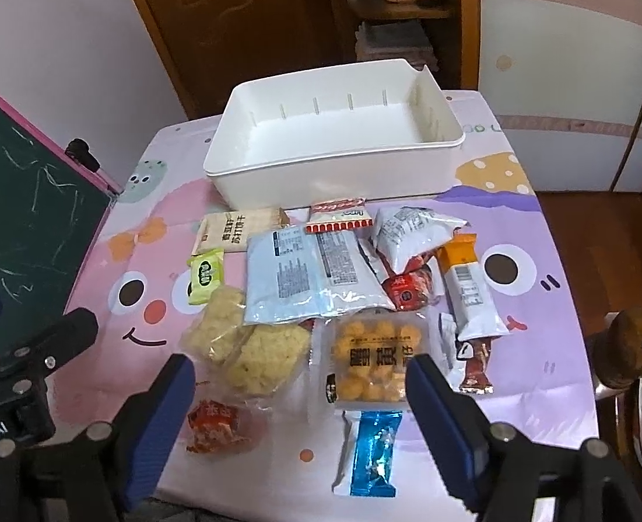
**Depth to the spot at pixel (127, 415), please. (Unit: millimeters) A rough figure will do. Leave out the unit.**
78

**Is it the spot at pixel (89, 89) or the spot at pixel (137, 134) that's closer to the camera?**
spot at pixel (89, 89)

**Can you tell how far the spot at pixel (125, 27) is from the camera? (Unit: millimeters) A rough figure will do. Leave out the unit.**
1126

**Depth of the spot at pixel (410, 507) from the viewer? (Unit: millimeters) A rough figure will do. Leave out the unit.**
237

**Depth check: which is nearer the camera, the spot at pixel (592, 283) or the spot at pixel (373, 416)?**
spot at pixel (373, 416)

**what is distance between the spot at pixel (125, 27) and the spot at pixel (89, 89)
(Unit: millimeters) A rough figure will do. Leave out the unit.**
414

